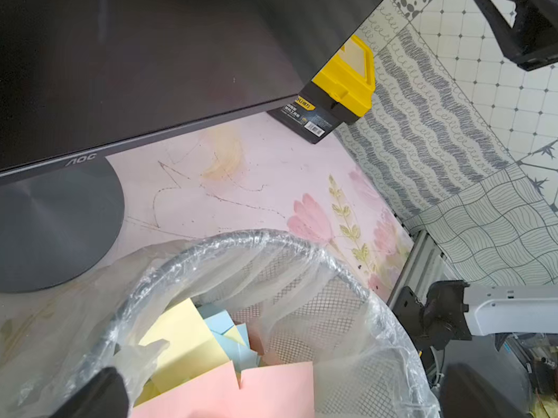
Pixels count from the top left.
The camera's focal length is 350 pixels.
Given point <19, 220> and point <144, 221>, return the one closer to the camera.
point <19, 220>
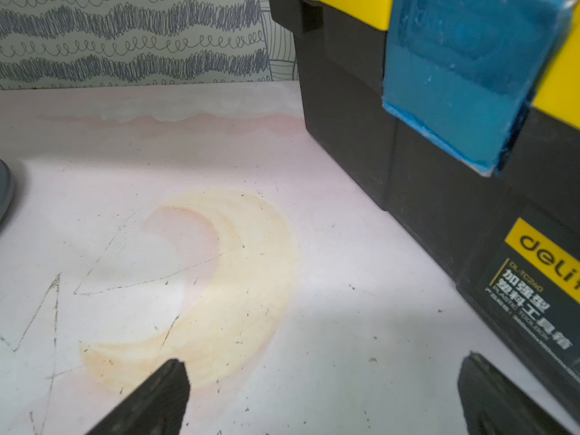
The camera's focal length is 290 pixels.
Given point <19, 43> and point <499, 258>, return the one closer to the camera.
point <499, 258>
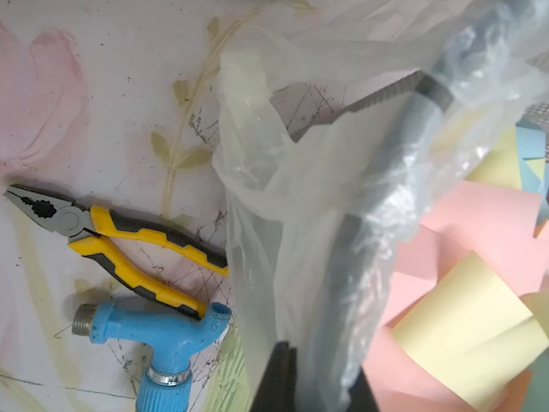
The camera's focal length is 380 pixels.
Given point <60, 180> and point <388, 206>, return the one closer to the camera.
point <388, 206>
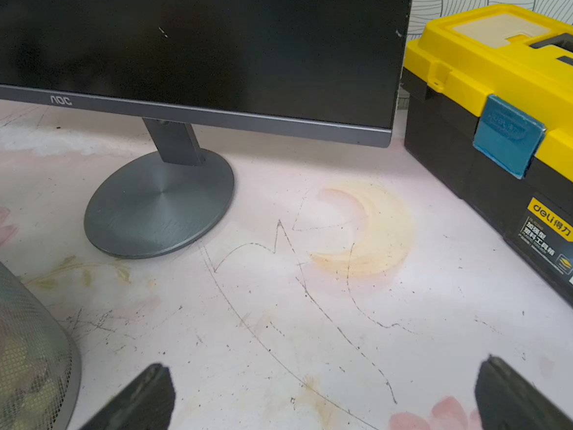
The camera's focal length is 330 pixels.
Given point <369, 172> and point <430, 304>, return the one closer to the camera.
point <430, 304>
